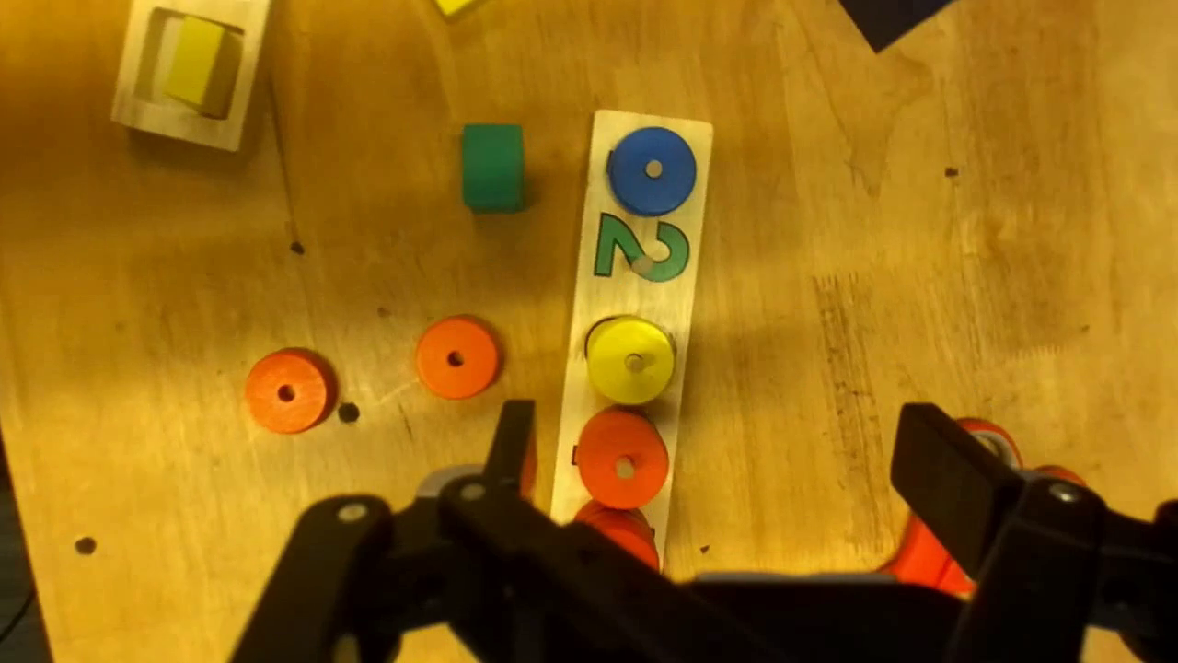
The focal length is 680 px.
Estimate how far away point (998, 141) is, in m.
0.31
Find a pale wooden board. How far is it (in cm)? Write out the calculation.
Location: (153, 113)
Endpoints: (124, 49), (255, 76)
Size in the image = sqrt((255 - 124)**2 + (76 - 49)**2) = 134 px
Actual size ~ 5.4 cm
Depth = focal length * actual size / size in the image = 680 * 5.4 / 134 = 27.4 cm
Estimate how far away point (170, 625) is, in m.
0.31
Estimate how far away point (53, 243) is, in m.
0.29
